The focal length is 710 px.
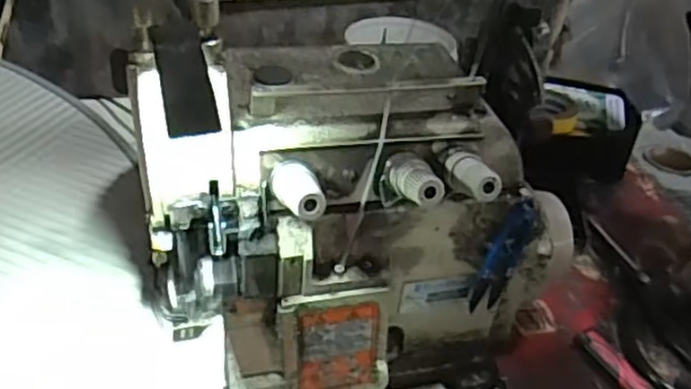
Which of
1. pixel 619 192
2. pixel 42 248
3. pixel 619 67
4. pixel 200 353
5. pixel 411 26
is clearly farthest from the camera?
pixel 411 26

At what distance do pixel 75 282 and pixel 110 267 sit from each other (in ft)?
0.070

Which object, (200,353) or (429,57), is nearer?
(200,353)

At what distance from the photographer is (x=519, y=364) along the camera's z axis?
1.721 ft

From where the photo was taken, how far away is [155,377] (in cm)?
38.4

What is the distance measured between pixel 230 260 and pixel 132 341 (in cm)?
7.0

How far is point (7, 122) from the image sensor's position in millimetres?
562

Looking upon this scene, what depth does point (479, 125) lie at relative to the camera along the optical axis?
0.423m

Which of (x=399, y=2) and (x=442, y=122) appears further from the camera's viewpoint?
(x=399, y=2)

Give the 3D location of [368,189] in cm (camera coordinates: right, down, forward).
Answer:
(1.4, -0.3, 41.1)

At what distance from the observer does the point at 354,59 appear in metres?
0.465

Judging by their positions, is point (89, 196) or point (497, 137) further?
point (89, 196)

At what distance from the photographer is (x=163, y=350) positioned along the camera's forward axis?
15.65 inches

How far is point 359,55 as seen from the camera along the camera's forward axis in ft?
1.526

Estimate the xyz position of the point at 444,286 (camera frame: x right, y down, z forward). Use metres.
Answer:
(0.068, 0.063, 0.486)

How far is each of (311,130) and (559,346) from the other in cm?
28.3

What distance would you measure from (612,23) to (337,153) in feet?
4.745

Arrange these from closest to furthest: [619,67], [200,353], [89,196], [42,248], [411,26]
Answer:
[200,353], [42,248], [89,196], [619,67], [411,26]

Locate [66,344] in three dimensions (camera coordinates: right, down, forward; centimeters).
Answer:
(-15.2, 8.2, 39.3)

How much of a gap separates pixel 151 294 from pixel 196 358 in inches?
2.04

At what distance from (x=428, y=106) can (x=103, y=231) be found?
0.220 meters

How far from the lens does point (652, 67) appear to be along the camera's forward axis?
5.584ft

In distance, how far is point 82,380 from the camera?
0.378 meters
